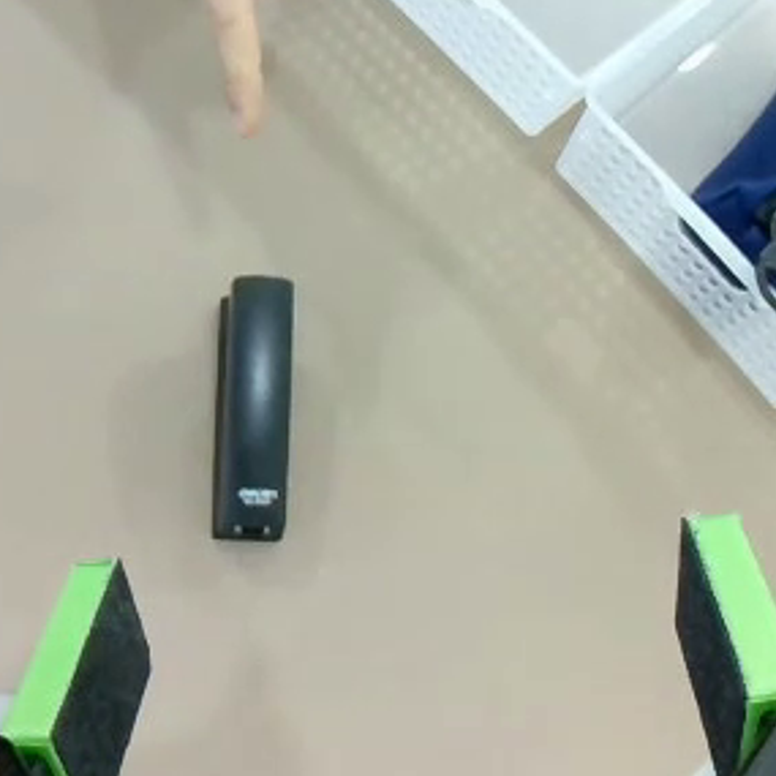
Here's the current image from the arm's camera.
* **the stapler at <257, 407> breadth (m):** 0.033
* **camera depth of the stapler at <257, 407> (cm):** 42.2
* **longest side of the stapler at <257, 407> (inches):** 4.6
